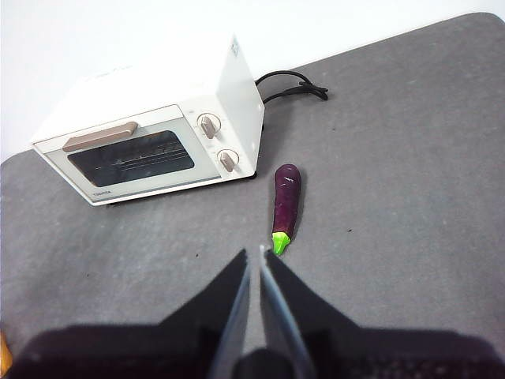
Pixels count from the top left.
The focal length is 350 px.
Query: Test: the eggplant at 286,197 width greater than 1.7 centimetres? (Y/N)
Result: Y.
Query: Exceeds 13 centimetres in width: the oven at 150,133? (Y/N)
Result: Y.
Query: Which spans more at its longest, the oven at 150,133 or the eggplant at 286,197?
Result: In real life, the oven.
